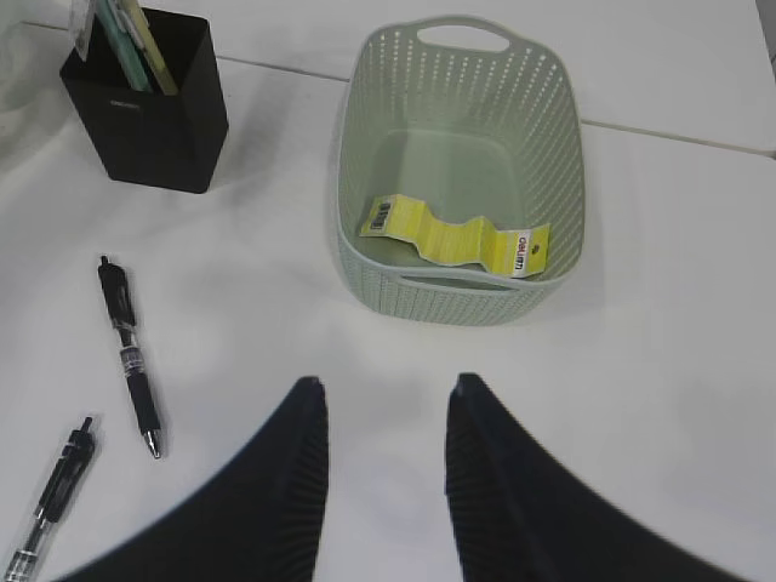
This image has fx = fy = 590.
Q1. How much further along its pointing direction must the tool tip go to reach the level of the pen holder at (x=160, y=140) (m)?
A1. 0.307 m

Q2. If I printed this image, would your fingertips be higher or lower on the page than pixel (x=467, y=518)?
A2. higher

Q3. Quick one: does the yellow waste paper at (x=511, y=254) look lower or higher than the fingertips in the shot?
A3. higher

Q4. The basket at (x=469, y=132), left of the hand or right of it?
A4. right

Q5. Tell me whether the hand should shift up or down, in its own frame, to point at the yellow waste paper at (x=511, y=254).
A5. down

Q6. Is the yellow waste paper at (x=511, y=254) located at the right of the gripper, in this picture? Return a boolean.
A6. true

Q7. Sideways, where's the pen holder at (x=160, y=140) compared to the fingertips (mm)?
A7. left: 145 mm

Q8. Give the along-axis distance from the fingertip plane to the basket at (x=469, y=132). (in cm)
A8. 40.0 cm

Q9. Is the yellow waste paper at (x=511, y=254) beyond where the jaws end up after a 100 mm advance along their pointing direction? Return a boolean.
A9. true

